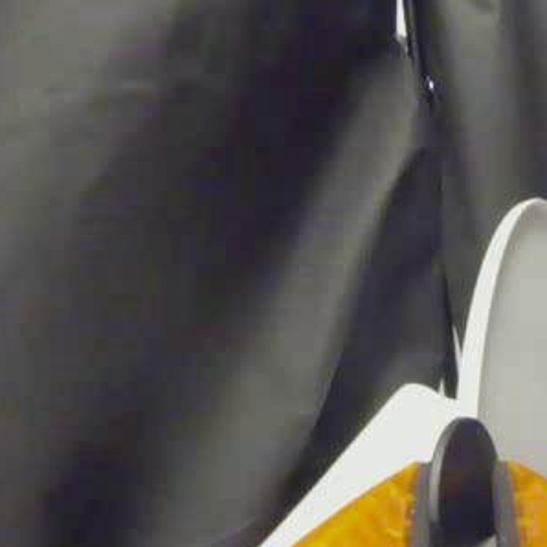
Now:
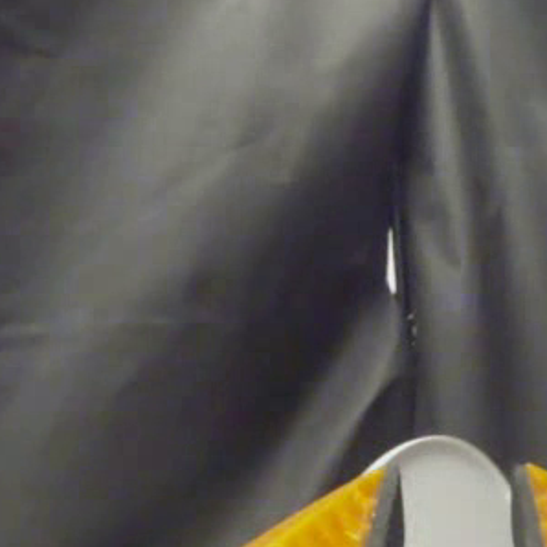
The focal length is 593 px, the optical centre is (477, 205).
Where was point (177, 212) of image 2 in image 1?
out of view
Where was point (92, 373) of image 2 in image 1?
[51, 172]
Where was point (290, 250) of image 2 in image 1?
[290, 1]
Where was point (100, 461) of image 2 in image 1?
[70, 294]
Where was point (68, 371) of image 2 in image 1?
[20, 175]
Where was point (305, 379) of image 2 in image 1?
[312, 158]
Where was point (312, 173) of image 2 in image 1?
out of view
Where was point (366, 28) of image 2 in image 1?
out of view
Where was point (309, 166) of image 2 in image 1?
out of view
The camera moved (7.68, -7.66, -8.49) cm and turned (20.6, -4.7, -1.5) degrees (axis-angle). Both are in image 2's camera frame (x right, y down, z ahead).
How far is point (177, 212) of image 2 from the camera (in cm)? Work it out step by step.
Same point in image 1: out of view, so can't triangulate
Depth by eye ≈ 47.7 cm
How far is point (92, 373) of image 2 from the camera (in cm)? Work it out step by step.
Same point in image 1: (51, 172)
Lens distortion: too large to triangulate
Depth by eye ≈ 37.8 cm
